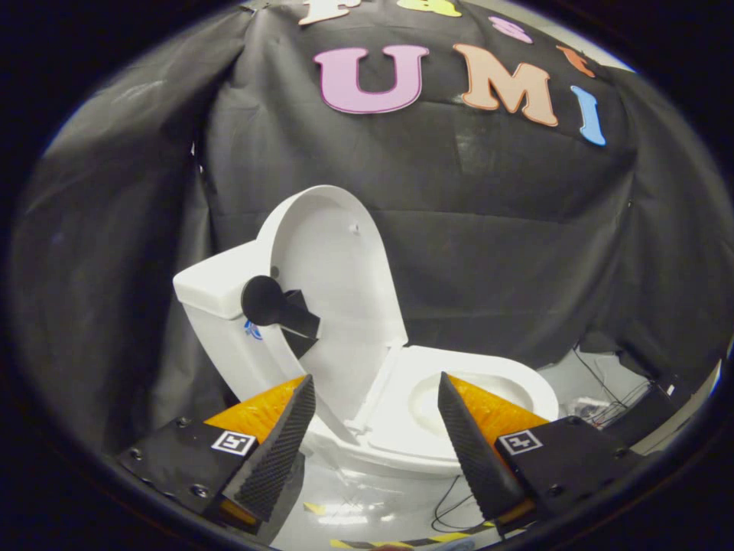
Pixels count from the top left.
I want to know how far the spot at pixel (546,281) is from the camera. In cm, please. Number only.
73.6
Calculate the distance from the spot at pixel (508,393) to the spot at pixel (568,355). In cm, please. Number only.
83.7
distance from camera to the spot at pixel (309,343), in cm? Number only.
28.6
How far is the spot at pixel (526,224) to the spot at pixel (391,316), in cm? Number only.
53.5
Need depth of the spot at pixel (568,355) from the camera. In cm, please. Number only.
88.4
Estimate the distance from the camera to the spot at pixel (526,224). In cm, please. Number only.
65.4
